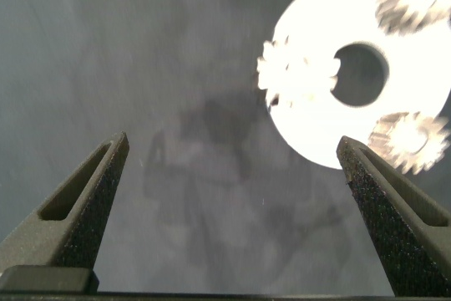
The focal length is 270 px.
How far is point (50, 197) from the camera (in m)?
0.084
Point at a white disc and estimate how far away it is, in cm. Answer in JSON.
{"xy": [324, 25], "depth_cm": 19.1}
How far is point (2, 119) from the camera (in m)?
0.205
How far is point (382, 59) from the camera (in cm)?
20.3
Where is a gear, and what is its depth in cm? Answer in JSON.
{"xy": [407, 141], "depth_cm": 17.9}
